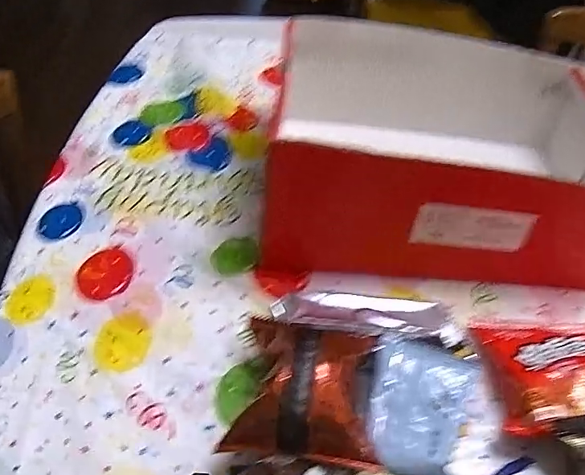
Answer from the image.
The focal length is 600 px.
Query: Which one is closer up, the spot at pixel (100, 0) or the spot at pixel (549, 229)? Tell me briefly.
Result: That's the spot at pixel (549, 229).
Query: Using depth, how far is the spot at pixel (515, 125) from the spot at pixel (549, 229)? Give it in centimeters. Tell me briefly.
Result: My estimate is 21.3 cm.
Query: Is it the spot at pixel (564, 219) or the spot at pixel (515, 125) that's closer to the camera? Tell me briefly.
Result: It looks like the spot at pixel (564, 219) is nearer.
